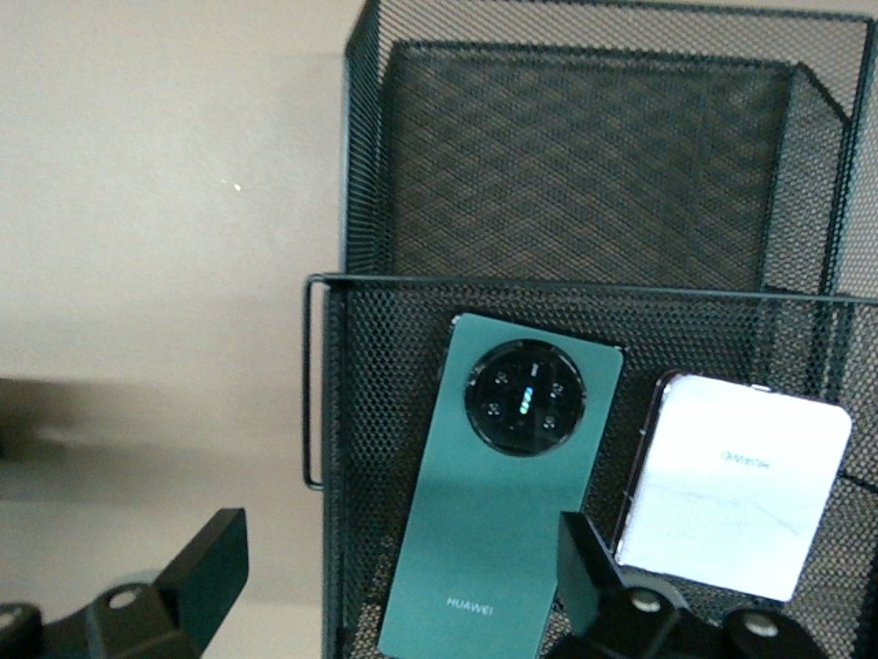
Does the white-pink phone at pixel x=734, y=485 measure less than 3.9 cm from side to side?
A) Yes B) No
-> B
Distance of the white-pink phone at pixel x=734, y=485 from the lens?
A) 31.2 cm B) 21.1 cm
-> B
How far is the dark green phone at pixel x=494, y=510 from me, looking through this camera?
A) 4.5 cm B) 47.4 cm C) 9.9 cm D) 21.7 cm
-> D
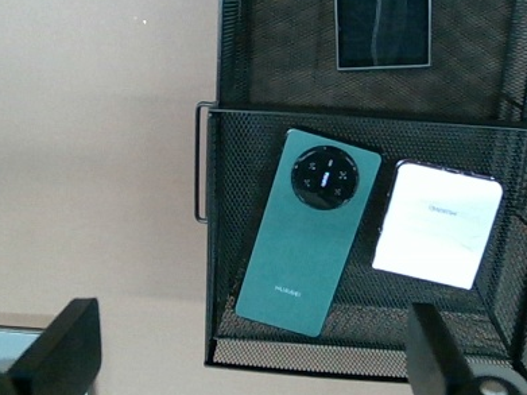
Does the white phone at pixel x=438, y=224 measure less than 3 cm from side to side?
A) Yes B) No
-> B
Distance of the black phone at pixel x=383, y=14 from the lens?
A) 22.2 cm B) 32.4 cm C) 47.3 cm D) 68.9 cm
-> C
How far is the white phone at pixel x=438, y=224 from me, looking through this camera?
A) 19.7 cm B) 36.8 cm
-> B
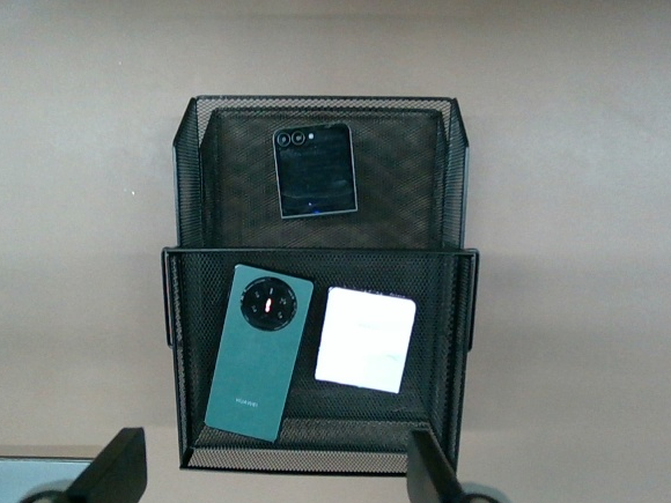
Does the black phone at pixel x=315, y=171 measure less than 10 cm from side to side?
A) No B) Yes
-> B
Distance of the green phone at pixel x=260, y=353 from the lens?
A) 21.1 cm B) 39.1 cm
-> B
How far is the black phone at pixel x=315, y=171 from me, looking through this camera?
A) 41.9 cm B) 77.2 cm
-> A
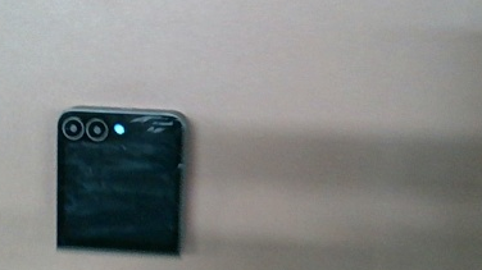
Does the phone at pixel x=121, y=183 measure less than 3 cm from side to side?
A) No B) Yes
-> A
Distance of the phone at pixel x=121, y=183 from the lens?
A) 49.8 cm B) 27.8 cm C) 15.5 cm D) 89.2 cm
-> B
